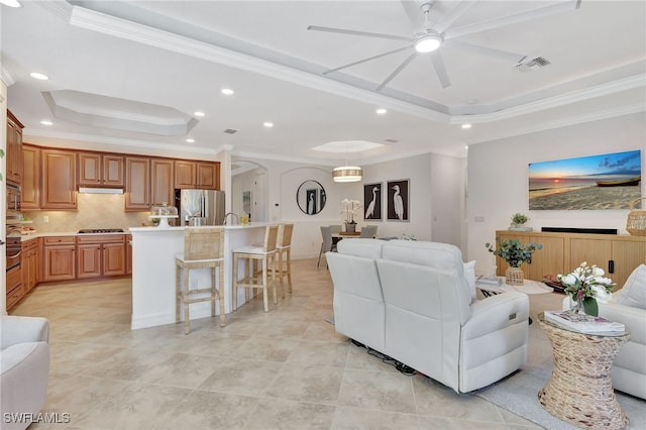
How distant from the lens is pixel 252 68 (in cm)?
308

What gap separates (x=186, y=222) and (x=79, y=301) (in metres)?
2.24

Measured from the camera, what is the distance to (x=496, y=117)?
473cm

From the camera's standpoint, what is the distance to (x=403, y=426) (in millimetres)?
1812

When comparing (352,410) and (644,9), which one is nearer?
(352,410)

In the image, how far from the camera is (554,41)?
301 centimetres

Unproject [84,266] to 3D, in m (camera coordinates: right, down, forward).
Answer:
(-4.04, 0.88, 5.44)

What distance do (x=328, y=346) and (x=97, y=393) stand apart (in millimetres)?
1732

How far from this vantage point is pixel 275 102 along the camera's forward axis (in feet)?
13.2

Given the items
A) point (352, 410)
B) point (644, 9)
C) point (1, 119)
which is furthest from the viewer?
point (1, 119)

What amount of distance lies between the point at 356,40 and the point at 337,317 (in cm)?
253

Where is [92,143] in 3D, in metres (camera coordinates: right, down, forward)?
(-4.09, -1.26, 5.69)

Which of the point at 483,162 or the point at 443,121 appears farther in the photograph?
the point at 483,162

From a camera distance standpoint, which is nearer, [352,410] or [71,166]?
[352,410]

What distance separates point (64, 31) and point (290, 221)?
5.97m

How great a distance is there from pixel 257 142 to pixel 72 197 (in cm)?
338

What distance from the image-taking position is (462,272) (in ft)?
6.73

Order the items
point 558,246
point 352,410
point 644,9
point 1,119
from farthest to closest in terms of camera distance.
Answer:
1. point 558,246
2. point 1,119
3. point 644,9
4. point 352,410

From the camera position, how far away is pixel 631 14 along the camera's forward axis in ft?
8.52

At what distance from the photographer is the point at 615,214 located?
4.41 m

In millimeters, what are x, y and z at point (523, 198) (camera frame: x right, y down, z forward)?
(3335, -277, 5348)

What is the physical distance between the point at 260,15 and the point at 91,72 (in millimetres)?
1882

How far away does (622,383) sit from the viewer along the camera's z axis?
2.08m
